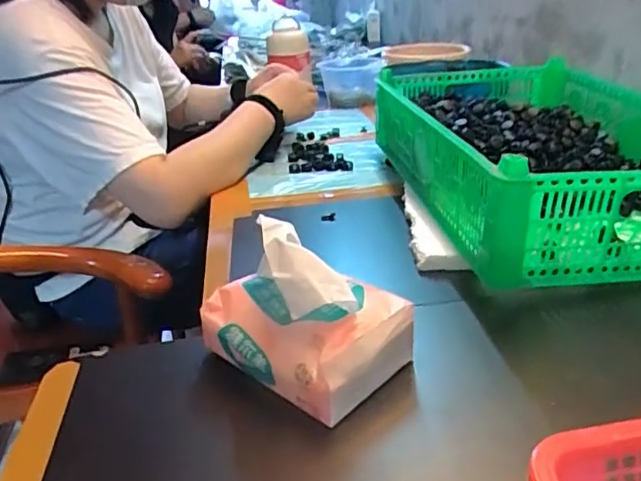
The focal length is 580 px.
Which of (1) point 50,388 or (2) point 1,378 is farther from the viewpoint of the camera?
(2) point 1,378

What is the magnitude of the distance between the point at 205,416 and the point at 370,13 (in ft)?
6.130

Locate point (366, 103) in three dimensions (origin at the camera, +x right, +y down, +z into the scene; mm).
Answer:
(95, -285, 1207)

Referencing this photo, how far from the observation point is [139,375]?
18.29 inches

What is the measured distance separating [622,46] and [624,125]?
0.192m

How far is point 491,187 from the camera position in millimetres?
475

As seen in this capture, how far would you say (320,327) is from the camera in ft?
1.293

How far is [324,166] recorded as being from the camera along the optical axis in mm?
850

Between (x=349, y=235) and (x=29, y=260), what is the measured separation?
1.364ft

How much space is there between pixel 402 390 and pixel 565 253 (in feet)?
0.648

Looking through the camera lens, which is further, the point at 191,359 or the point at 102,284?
the point at 102,284

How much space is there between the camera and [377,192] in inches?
29.65

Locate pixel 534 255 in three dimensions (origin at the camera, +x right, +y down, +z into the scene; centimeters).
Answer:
(18.1, 1.3, 49.1)

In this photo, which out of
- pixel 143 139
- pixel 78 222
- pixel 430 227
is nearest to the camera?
pixel 430 227

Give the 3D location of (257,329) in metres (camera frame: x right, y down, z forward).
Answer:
(-0.045, 0.064, 0.414)

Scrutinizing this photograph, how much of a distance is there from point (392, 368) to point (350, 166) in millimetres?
472

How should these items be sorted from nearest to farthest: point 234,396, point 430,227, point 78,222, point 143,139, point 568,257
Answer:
1. point 234,396
2. point 568,257
3. point 430,227
4. point 143,139
5. point 78,222

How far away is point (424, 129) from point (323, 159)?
0.728ft

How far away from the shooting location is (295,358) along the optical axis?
0.381m

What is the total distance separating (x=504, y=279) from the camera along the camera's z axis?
0.505 metres

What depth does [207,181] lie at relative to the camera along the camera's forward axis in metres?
0.769

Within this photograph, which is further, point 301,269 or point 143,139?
point 143,139

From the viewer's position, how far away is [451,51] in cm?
115.0
